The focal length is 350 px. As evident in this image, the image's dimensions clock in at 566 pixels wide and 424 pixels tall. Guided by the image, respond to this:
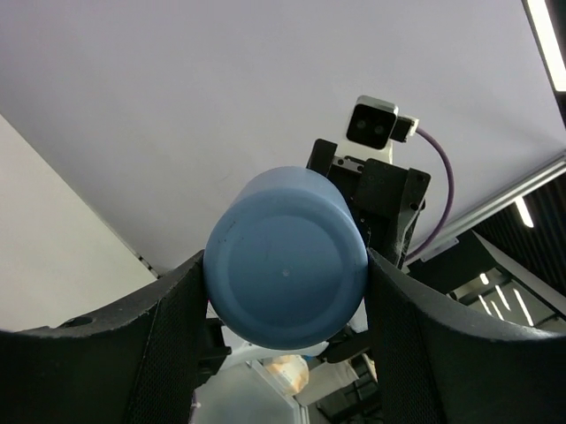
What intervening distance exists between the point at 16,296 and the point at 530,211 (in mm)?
4436

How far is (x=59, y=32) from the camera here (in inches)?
25.16

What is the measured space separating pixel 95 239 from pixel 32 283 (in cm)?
17.2

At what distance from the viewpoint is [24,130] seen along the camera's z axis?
693 millimetres

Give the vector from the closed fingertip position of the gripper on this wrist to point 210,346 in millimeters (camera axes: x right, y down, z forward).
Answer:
(-111, 174, 349)

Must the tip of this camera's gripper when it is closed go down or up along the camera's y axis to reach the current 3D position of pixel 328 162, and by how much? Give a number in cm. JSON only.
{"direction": "up", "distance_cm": 6.4}

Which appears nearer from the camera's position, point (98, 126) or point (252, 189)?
point (252, 189)

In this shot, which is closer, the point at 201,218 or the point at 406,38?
the point at 406,38

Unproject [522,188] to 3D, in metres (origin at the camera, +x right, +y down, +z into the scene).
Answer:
(0.551, -0.058, 0.807)

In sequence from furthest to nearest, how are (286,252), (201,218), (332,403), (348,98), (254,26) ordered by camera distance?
(332,403)
(201,218)
(348,98)
(254,26)
(286,252)

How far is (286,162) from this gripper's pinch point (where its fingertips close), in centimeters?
62.9

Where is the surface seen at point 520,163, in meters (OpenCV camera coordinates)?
(0.551, -0.117, 0.812)

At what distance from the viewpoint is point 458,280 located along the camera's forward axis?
963 millimetres

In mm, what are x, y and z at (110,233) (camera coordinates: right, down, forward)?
(-357, 41, 695)

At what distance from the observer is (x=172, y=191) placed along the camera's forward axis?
2.512ft

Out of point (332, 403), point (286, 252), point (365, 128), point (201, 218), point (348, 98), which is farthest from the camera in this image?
point (332, 403)

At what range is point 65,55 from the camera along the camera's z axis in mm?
653

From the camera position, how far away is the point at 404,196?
0.299 metres

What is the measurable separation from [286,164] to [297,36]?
0.257 m

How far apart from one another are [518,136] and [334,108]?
0.438 m

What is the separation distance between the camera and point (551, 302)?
415.7 centimetres

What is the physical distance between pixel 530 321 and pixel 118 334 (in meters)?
5.485

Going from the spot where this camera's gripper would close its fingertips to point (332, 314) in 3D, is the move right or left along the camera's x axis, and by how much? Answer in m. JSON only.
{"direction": "right", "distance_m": 0.018}

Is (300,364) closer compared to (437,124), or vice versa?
(437,124)

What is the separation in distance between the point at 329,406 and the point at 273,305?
3.899 meters

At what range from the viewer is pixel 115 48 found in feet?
2.154

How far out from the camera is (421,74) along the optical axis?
721 mm
